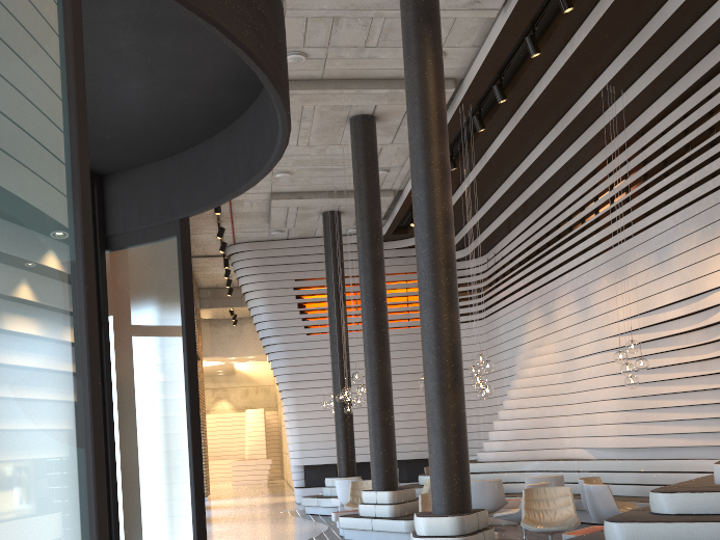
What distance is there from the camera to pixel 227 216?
19.1 metres

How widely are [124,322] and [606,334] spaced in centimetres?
1027

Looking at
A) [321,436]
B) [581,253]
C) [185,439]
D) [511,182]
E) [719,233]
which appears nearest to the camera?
[185,439]

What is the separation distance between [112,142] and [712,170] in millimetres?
8102

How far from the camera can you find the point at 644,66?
11129mm

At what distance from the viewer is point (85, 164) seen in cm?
178

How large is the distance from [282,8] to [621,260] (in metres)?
10.6

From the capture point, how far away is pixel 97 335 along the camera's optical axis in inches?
68.1

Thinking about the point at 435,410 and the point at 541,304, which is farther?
the point at 541,304

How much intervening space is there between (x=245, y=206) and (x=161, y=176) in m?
14.4

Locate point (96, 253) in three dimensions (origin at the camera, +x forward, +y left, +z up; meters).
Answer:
(4.21, 1.19, 0.07)

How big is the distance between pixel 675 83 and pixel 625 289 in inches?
112

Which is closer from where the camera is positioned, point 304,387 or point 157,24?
point 157,24

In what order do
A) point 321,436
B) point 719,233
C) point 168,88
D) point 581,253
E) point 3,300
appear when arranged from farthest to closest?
point 321,436
point 581,253
point 719,233
point 168,88
point 3,300

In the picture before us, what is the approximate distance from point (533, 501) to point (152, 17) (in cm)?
857

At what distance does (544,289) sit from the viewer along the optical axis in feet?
52.8

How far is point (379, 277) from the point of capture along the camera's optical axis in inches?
511

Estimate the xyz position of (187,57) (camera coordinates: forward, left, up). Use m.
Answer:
(3.11, 0.56, 0.68)

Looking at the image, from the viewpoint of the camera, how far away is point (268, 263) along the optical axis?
21.5m

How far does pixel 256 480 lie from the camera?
107 feet

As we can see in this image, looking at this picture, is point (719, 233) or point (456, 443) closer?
point (456, 443)

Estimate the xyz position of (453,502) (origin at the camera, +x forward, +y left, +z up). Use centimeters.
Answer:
(812, -85, -210)

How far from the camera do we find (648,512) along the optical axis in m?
6.98
